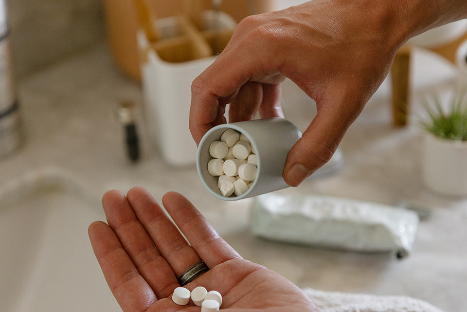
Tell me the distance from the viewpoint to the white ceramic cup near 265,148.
~52.1 cm

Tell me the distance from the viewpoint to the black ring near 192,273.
~58.0 cm

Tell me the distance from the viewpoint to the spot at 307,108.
~84.9 cm

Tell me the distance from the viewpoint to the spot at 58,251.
~72.1 cm

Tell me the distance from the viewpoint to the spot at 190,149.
~76.3 cm

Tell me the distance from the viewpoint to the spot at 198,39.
~74.3 cm

